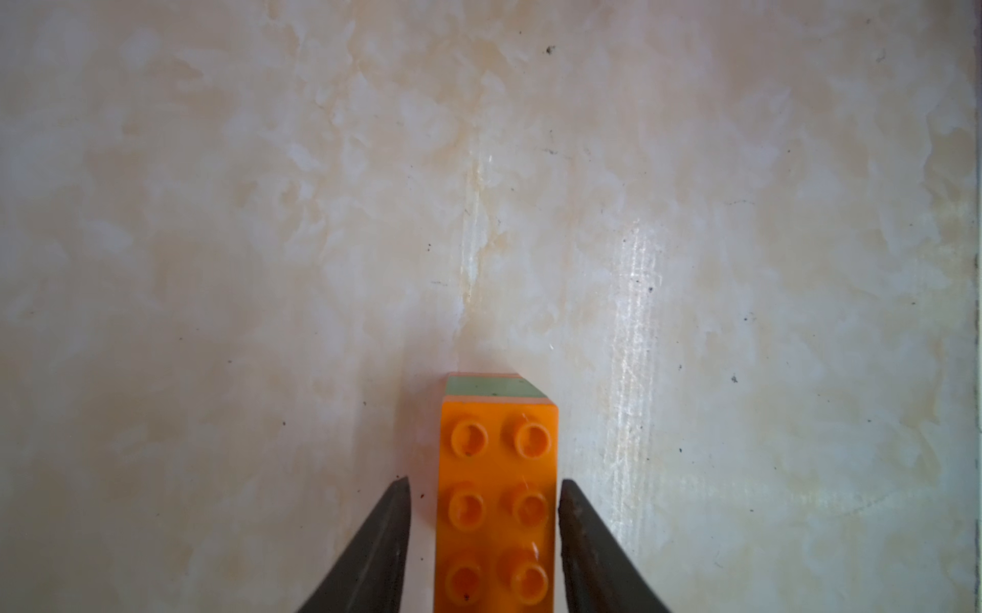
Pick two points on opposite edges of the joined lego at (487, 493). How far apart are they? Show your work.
True size ≈ 3.1 cm
Edges: (437, 492), (554, 496)
Size in the image = sqrt((554 - 437)^2 + (496 - 492)^2) = 117 px
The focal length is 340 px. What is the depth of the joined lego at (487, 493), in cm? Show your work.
Depth = focal length * true size / size in the image = 340 * 3.1 / 117 = 9.0 cm
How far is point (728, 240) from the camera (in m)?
0.162
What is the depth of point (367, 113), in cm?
15.3
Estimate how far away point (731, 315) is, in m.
0.160
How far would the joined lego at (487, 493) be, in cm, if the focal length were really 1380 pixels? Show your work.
Depth = focal length * true size / size in the image = 1380 * 3.1 / 117 = 36.6 cm
